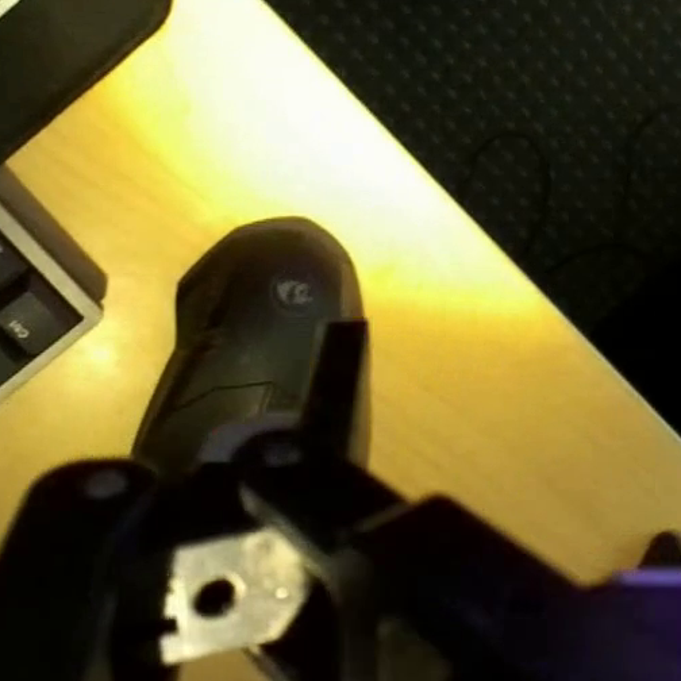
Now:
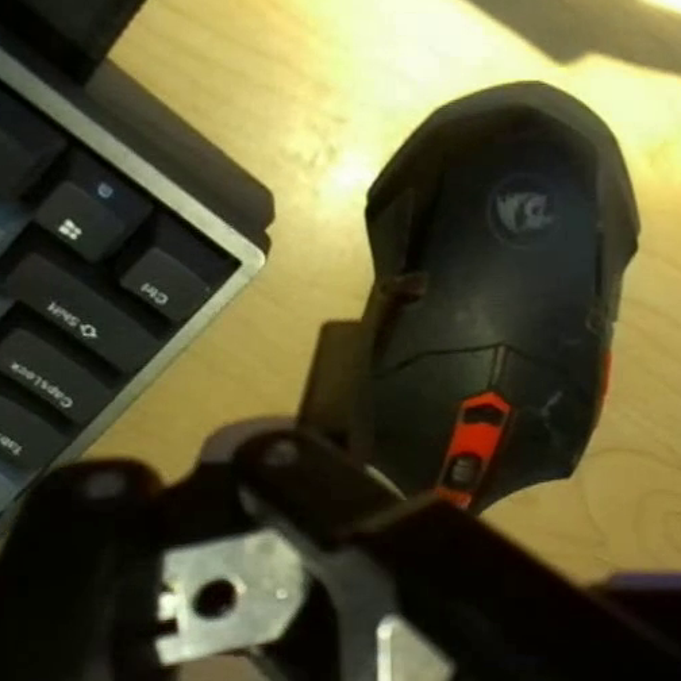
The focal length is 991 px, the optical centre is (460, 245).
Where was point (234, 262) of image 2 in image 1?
[78, 317]
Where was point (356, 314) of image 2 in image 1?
[153, 378]
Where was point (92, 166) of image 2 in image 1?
out of view
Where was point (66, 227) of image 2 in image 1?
out of view
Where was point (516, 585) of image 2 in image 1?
on the gripper
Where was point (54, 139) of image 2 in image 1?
out of view
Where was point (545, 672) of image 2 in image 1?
on the gripper
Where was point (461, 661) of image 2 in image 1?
on the gripper
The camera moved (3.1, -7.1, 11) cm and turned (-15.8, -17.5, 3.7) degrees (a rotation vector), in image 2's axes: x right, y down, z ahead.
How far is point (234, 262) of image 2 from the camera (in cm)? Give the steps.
Same point in image 1: (78, 317)
Lens distortion: small
Corrected for the turn = (78, 317) rotated by (15.8, 17.5, -3.7) degrees = (393, 57)
Parallax in y = 57 - 262 = -205 px
Pixels from centre = 57 - 245 = -188 px
Depth = (focal length × move down - pixels from centre × move ahead) / parallax = (991 × (-7.1) - (-188) × 11) / (-205) = (-7036.1 - (-2068)) / (-205) = -4968.1 / (-205) = 24.2 cm
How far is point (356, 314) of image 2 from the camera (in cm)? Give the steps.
Same point in image 1: (153, 378)
Lens distortion: small
Corrected for the turn = (153, 378) rotated by (15.8, 17.5, -3.7) degrees = (467, 110)
Parallax in y = 110 - 314 = -204 px
Pixels from centre = 110 - 245 = -135 px
Depth = (focal length × move down - pixels from centre × move ahead) / parallax = (991 × (-7.1) - (-135) × 11) / (-204) = (-7036.1 - (-1485)) / (-204) = -5551.1 / (-204) = 27.2 cm
